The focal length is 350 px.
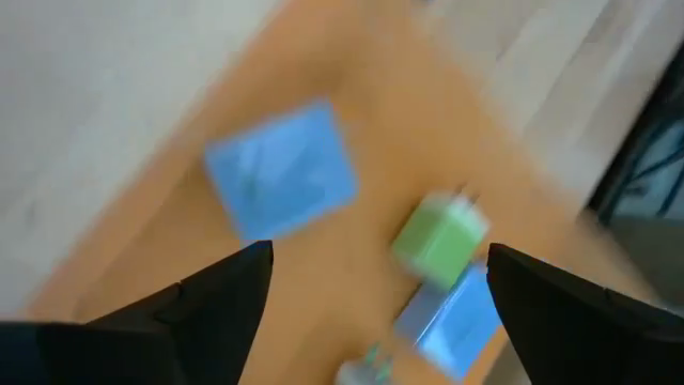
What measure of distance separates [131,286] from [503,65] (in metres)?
0.25

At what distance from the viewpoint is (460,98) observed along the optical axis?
0.22m

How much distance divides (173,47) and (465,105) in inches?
6.63

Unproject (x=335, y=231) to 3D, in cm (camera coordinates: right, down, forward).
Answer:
(-0.6, 1.9, 19.1)

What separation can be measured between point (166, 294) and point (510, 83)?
0.800 feet

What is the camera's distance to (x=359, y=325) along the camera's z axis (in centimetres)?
20.3

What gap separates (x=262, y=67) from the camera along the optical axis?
0.550 feet

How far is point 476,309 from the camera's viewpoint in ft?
0.65

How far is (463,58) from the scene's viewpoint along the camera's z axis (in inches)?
8.55

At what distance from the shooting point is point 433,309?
0.20 meters

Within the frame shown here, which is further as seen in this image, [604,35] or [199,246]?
[604,35]

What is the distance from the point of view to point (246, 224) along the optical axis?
0.14 meters

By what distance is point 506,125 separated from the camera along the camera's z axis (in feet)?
0.78

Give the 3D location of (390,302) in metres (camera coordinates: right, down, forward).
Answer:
(0.028, 0.065, 0.211)

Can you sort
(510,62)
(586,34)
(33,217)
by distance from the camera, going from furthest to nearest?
(586,34) > (510,62) > (33,217)

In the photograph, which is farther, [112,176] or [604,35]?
[604,35]

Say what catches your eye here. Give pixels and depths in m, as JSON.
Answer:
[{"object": "light blue block", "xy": [280, 169], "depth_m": 0.144}, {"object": "green block", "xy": [438, 237], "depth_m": 0.181}]

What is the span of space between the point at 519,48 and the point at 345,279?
0.20 m
